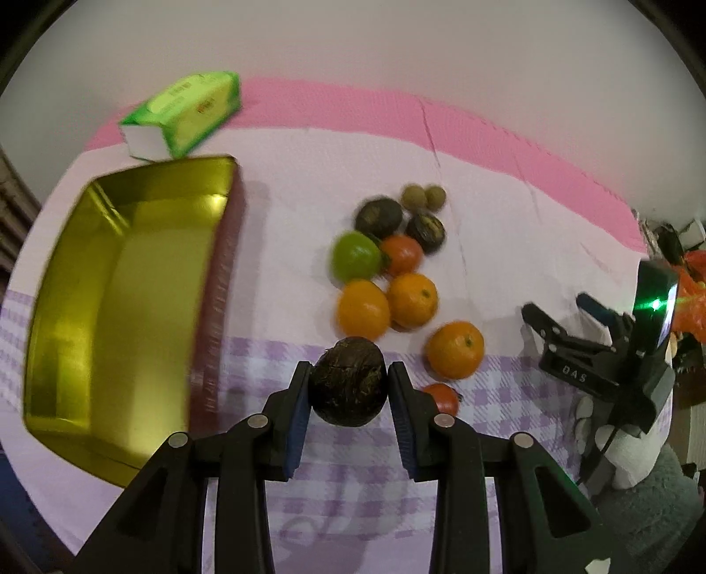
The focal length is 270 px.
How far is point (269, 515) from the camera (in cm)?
13.2
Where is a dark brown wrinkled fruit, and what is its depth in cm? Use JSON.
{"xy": [347, 380], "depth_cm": 10.5}
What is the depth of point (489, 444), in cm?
6.7
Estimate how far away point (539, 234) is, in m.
0.268
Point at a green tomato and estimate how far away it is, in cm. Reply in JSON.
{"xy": [356, 256], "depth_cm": 17.9}
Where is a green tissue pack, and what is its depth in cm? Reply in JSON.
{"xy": [188, 113], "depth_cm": 20.0}
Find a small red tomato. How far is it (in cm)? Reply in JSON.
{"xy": [442, 396], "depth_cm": 15.6}
